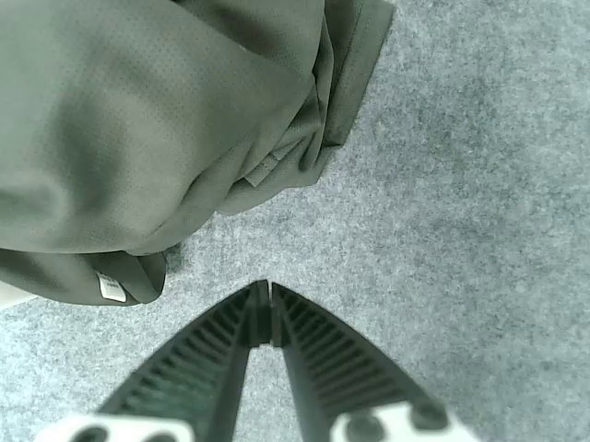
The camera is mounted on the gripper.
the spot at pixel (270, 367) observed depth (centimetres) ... 26.0
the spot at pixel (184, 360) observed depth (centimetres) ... 9.3
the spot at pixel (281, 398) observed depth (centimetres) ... 26.1
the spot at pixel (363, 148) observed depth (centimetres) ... 24.4
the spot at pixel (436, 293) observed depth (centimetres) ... 25.4
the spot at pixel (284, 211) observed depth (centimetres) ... 24.9
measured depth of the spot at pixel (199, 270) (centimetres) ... 25.5
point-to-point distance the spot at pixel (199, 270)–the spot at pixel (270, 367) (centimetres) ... 7.5
